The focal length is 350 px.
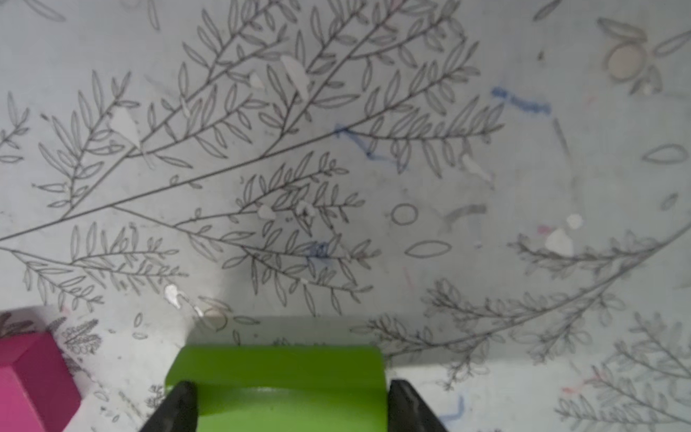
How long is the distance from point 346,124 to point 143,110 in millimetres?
51

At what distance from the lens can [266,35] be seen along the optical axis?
78 mm

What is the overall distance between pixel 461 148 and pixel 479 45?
0.070 feet

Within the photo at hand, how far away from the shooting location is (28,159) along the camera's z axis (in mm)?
83

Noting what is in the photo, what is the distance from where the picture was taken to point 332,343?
0.352 ft

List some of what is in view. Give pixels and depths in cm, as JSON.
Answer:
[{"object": "green block", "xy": [283, 423], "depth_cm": 9.7}]

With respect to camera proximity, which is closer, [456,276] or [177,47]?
[177,47]

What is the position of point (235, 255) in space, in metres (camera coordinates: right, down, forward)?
(-0.031, 0.010, 0.096)

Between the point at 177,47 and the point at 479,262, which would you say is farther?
the point at 479,262

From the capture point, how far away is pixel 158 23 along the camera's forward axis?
7.5 cm

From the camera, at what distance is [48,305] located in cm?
9.9

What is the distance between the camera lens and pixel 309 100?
8.3 centimetres

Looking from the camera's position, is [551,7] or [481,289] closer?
[551,7]

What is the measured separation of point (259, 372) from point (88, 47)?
90 mm

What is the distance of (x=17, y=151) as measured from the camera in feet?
0.270

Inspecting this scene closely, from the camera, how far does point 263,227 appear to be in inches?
3.68

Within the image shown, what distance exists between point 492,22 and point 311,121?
0.044m

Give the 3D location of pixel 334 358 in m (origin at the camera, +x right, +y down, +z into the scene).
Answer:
(-0.004, 0.038, 0.103)
